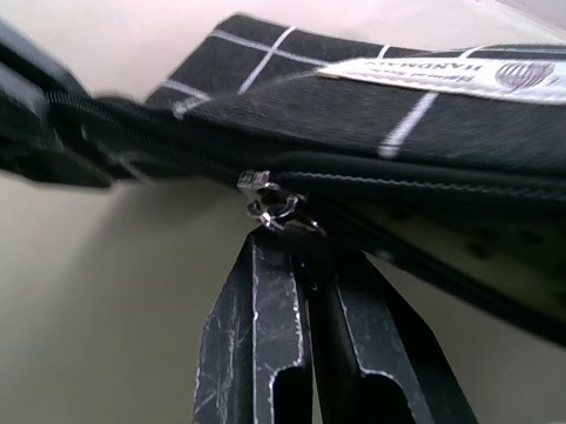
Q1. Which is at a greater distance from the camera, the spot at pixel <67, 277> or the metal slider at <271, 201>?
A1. spot at pixel <67, 277>

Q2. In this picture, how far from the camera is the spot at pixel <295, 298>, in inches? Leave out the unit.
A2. 2.7

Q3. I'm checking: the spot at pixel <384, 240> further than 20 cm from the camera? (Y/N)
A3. N

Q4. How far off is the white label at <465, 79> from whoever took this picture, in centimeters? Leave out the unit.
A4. 8.7

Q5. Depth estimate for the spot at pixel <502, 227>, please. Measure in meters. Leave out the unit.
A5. 0.068

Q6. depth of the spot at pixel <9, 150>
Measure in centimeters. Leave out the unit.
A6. 10.3

